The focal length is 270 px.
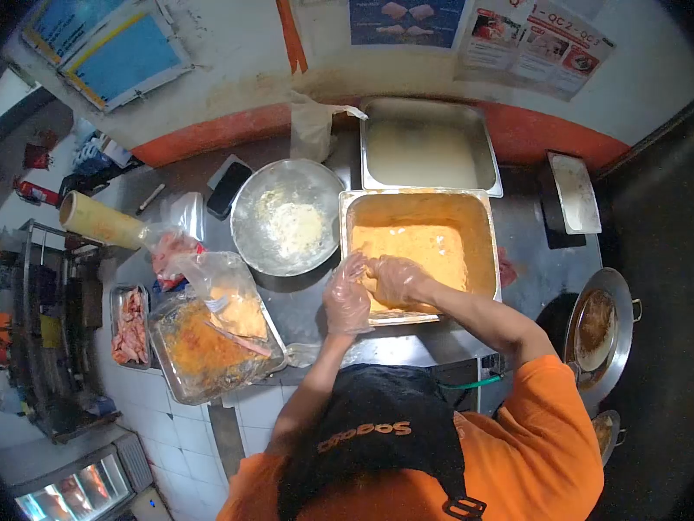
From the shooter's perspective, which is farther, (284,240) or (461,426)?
(284,240)

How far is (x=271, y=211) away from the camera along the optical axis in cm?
65.5

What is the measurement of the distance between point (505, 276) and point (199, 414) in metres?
1.90

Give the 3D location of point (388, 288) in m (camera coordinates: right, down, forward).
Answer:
(0.083, 0.056, 0.523)

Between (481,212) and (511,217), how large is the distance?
0.54 metres

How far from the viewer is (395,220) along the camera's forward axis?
26.35 inches

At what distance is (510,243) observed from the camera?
0.90m

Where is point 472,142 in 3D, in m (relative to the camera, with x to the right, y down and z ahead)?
(0.337, -0.317, 0.608)

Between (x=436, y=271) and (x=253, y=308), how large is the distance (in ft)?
1.48

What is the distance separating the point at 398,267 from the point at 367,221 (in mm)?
199

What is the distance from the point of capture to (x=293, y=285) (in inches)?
25.27

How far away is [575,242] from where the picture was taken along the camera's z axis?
2.624 ft

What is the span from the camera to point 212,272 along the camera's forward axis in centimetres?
50.6

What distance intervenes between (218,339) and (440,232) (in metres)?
0.65

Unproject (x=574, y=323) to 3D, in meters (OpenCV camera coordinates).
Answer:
(0.733, 0.203, 0.604)

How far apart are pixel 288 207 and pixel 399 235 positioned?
292 millimetres

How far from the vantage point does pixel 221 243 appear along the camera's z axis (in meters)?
0.68

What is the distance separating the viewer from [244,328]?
1.934 feet

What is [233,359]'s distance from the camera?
0.63 metres
